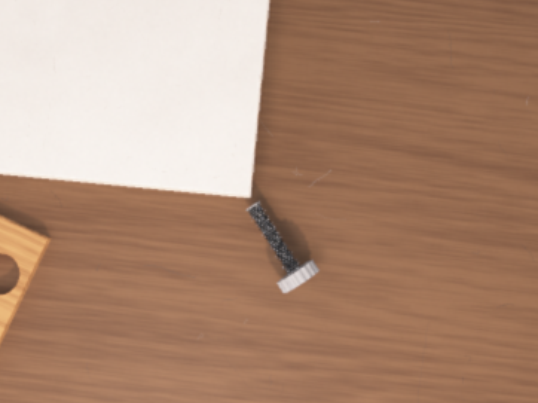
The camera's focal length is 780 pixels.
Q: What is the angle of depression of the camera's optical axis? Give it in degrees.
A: 88 deg
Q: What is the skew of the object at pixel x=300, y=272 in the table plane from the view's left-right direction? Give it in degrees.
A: 57 deg
